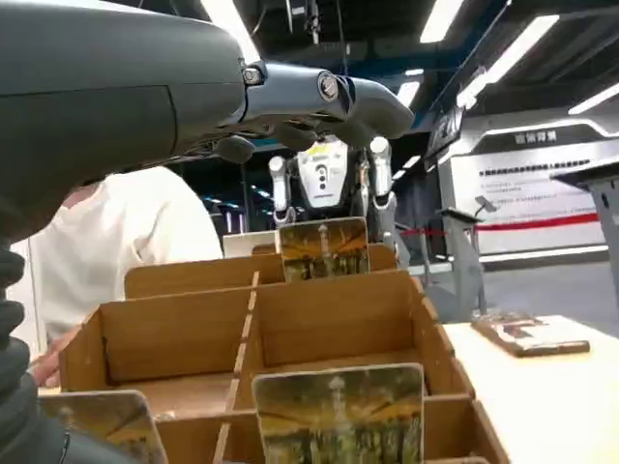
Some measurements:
Say the depth of the spot at pixel <209, 406>.
0.22 m
Tell me the distance between the spot at pixel <515, 241> and the spot at pixel <525, 43>.
2.14 m
The spot at pixel <377, 36> to the spot at pixel <361, 193>, how far?
1.72 m
The spot at pixel <537, 20> from the spot at pixel <209, 406>, distance?
3.20 m
Nearer to camera: the spot at pixel <377, 36>, or the spot at pixel <515, 241>?
the spot at pixel <377, 36>
